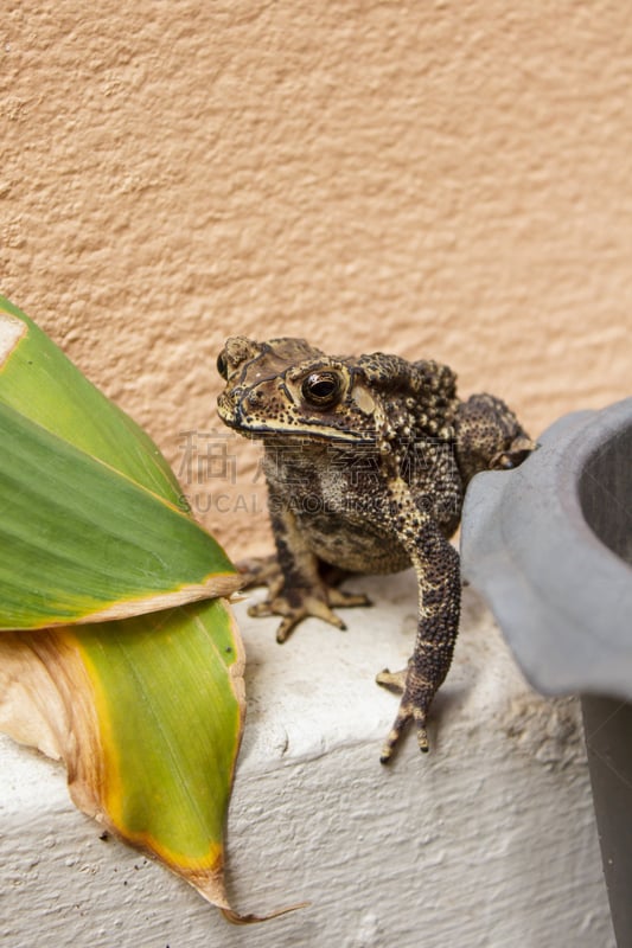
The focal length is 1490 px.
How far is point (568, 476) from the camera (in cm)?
18.6
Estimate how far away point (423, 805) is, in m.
0.218
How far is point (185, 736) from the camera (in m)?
0.202
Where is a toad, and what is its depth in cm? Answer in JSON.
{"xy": [366, 486], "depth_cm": 21.9}
